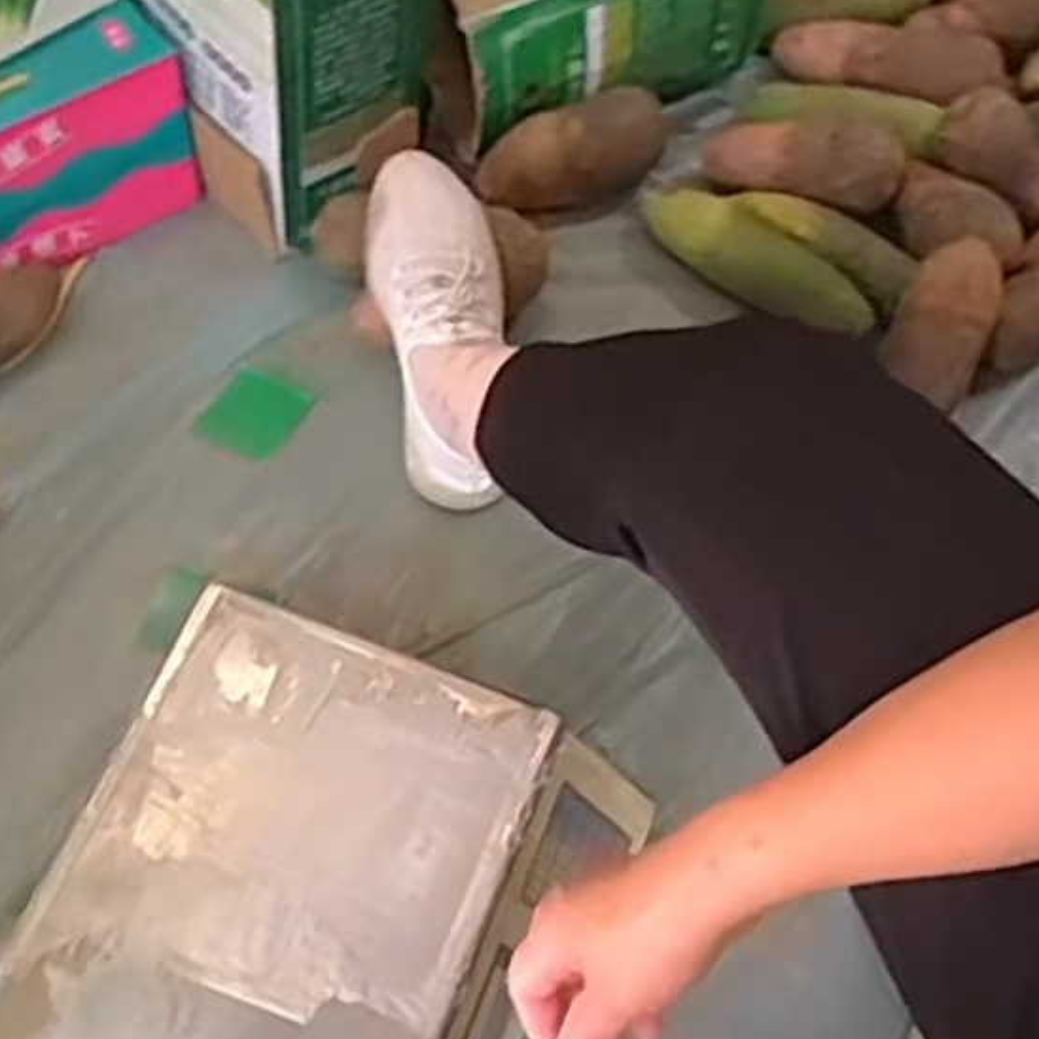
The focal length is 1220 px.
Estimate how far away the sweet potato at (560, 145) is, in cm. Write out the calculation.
Endpoints: (475, 190), (670, 124)
Real size ≈ 16.3 cm
Apparent size = √((670 - 475)² + (190 - 124)²) = 206 px
Distance from the camera = focal length × real size / apparent size = 1220 × 16.3 / 206 = 96.5 cm
